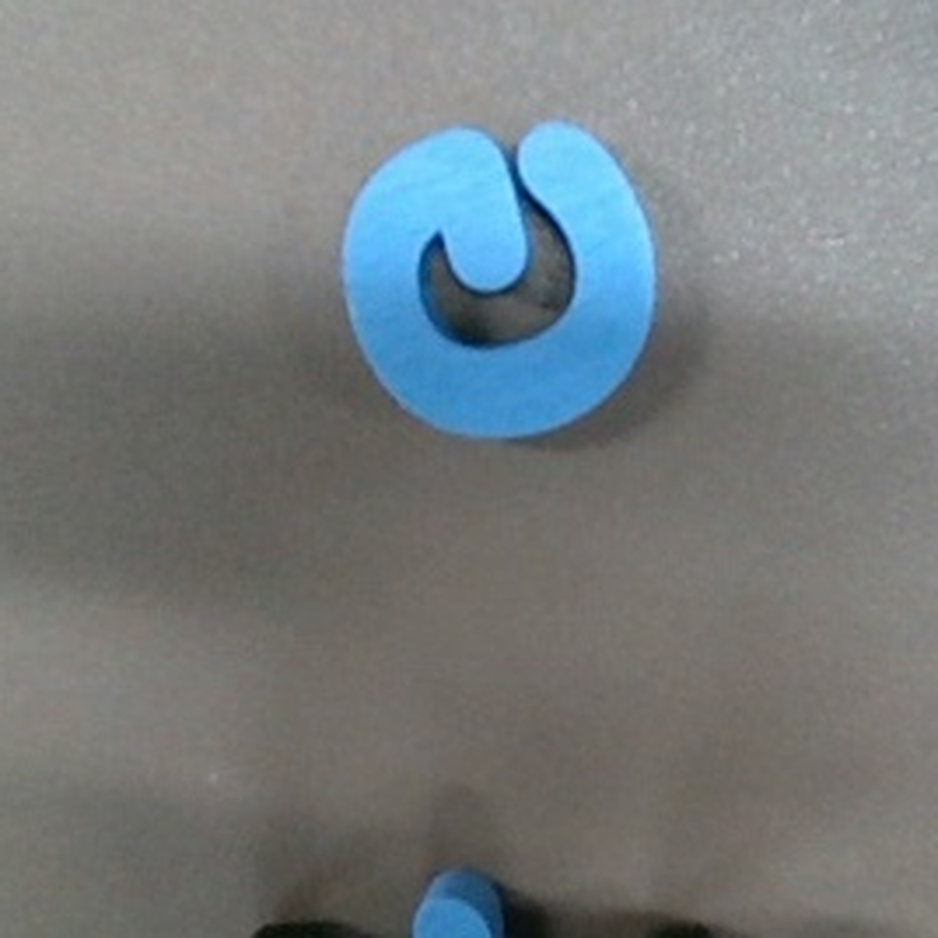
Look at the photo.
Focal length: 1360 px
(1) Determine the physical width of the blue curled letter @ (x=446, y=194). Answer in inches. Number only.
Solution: 1.2
